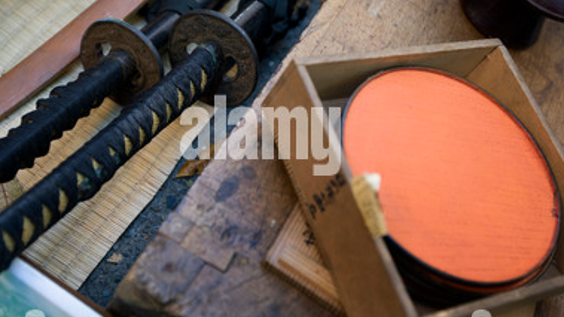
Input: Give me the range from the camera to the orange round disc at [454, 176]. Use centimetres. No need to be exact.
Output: 51 centimetres
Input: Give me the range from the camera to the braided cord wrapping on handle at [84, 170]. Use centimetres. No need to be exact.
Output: 54 centimetres
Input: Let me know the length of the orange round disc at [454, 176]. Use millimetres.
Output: 159 millimetres
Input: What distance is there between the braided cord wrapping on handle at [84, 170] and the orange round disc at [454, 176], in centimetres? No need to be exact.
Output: 24 centimetres
